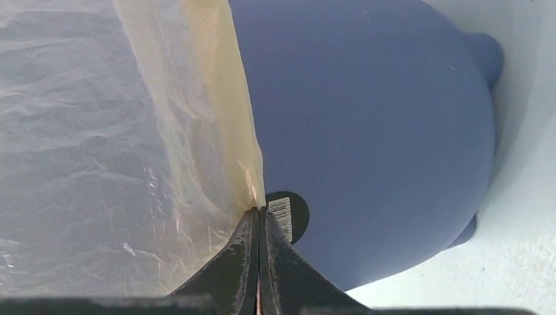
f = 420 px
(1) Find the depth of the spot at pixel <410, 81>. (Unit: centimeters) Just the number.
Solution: 20.3
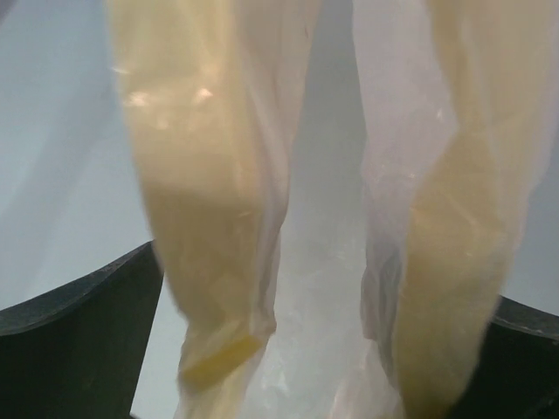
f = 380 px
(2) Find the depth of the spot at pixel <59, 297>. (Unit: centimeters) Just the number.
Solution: 9.1
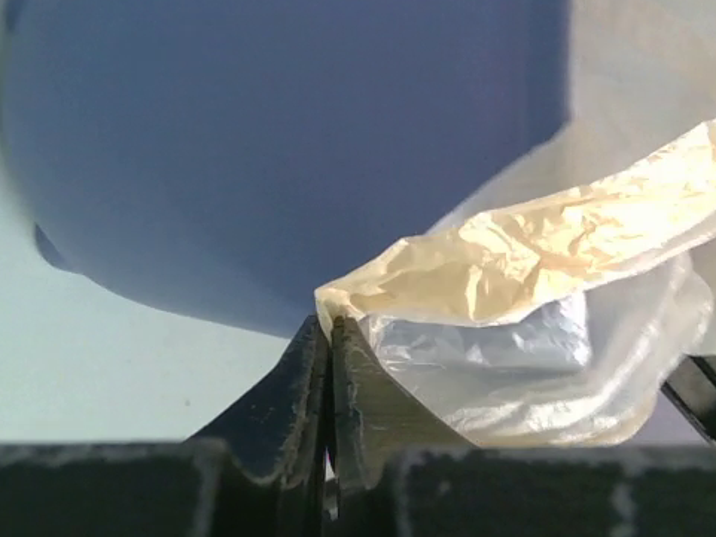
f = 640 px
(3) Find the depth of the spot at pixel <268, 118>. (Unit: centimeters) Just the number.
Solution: 18.7
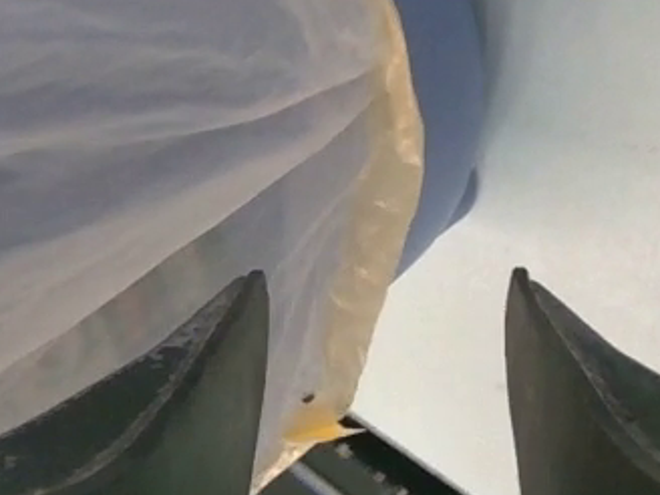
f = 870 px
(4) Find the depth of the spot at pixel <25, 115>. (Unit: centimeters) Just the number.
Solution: 16.7
